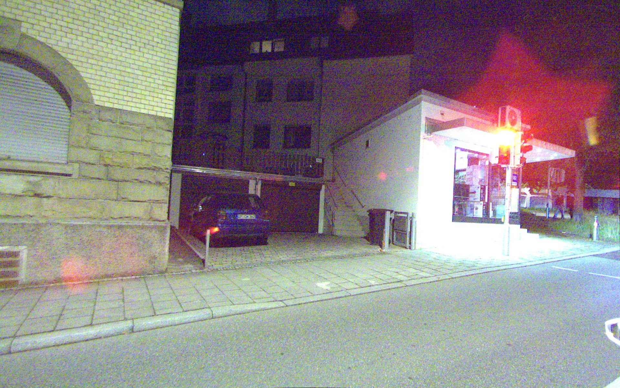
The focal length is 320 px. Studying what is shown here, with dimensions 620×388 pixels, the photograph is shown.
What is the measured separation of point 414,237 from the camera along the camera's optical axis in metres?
8.93

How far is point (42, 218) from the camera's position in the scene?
473cm

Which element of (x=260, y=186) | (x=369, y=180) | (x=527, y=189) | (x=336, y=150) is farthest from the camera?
(x=527, y=189)

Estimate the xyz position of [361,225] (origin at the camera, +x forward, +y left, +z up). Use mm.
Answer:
(12491, -1948, -1083)

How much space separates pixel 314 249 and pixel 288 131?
13.0m

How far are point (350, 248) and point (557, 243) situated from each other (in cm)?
726

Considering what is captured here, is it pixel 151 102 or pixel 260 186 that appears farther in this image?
pixel 260 186

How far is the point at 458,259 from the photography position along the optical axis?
7.48 metres

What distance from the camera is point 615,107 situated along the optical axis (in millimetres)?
14882

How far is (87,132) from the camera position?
16.6 feet

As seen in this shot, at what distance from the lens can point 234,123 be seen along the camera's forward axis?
1906 cm

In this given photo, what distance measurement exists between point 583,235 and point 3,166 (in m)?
16.7

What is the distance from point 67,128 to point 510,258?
9.49 meters

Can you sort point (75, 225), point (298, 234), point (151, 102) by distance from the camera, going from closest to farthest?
point (75, 225) → point (151, 102) → point (298, 234)

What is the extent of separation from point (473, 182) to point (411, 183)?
3.20 metres

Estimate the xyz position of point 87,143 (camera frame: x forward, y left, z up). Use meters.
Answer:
(5.04, 3.57, 0.80)

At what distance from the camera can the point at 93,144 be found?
5087 millimetres

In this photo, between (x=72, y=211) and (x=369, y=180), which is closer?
(x=72, y=211)

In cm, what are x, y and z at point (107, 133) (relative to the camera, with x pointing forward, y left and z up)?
(516, 332, 98)

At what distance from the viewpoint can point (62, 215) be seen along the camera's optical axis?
193 inches

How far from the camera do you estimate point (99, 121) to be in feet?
16.8

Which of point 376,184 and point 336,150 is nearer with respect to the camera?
point 376,184

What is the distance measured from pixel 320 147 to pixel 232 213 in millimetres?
10372
